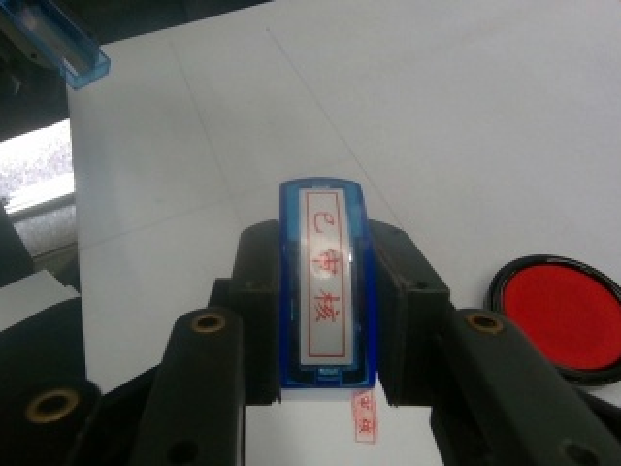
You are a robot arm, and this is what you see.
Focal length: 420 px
Q: Could you estimate how far the red stamp imprint at pixel (365, 414) is from the camera?
(A) 324mm
(B) 515mm
(C) 203mm
(D) 127mm
A: C
Q: is point (381, 63) more distant from the lens than the cap at pixel (51, 37)
(A) Yes
(B) No
A: A
Q: What depth would a depth sensor at the camera report for the blue stamp at pixel (325, 282)?
(A) 89mm
(B) 164mm
A: A
Q: Okay, point (10, 325) versus point (237, 86): which one's closer to the camera?
(A) point (237, 86)
(B) point (10, 325)
A: B
Q: Let me know the depth of point (165, 387).
(A) 56mm
(B) 28mm
A: A
Q: which is deeper point (6, 57) or point (385, 173)
(A) point (6, 57)
(B) point (385, 173)
A: B
Q: How far is point (10, 325) away from the red stamp imprint at pixel (365, 414)?
(A) 411mm
(B) 239mm
A: B
